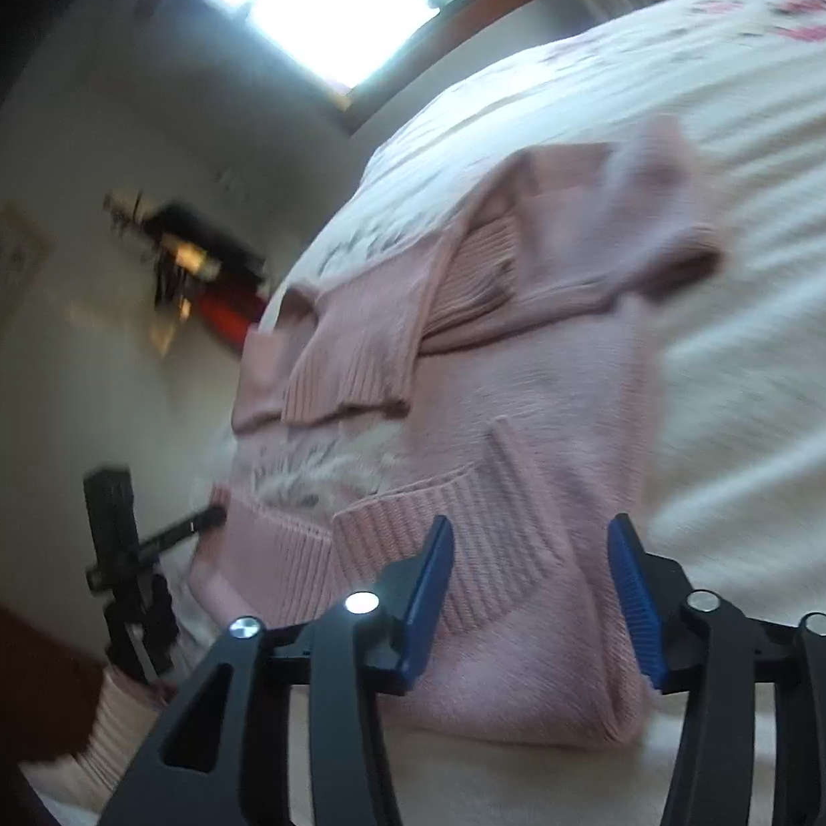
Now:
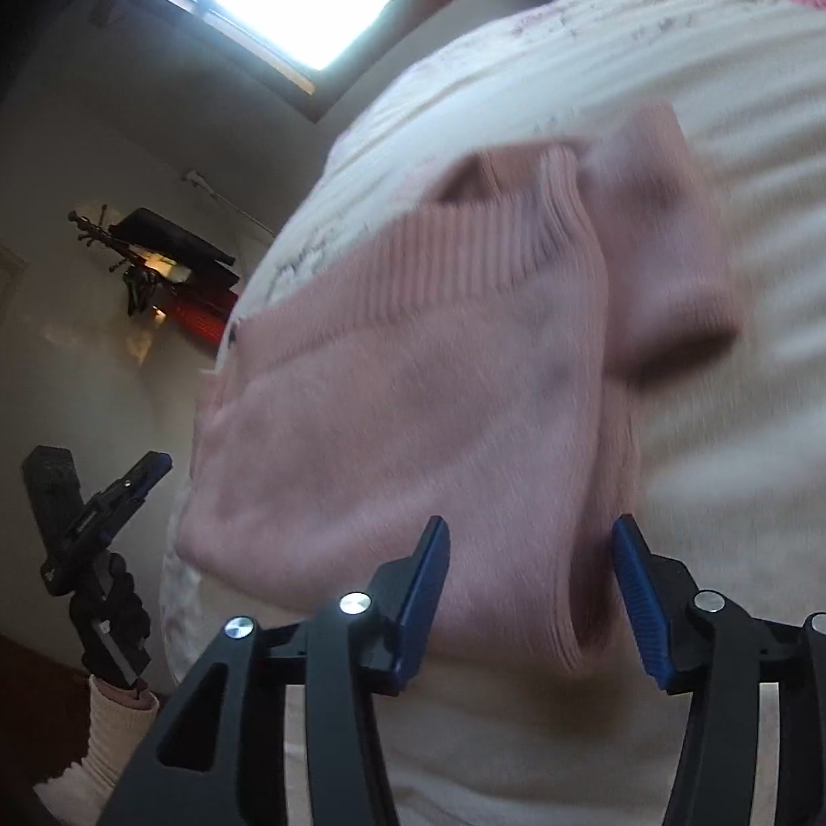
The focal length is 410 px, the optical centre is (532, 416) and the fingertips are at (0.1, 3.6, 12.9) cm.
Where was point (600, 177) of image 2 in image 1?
[620, 171]
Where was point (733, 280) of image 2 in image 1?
[720, 228]
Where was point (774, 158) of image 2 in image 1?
[755, 153]
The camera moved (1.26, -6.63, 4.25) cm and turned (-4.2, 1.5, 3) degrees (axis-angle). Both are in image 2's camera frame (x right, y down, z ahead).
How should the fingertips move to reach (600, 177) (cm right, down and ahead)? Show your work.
Match in image 1: (620, 171)
Lens distortion: too large to triangulate
Depth ≈ 17.8 cm
Right of the camera ≈ 3.4 cm
Down from the camera ≈ -12.0 cm
From the fingertips = (right, down, depth) - fingertips = (3.4, -12.0, 17.8) - (0.1, 3.6, 12.9) = (3.3, -15.6, 4.9) cm
Between the fingers? no
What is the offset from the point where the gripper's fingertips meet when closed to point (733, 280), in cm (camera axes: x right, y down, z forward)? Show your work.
Match in image 1: (720, 228)
Lens distortion: too large to triangulate
Depth ≈ 13.9 cm
Right of the camera ≈ 7.8 cm
Down from the camera ≈ -5.3 cm
From the fingertips = (right, down, depth) - fingertips = (7.8, -5.3, 13.9) - (0.1, 3.6, 12.9) = (7.7, -8.9, 1.0) cm
Between the fingers? no
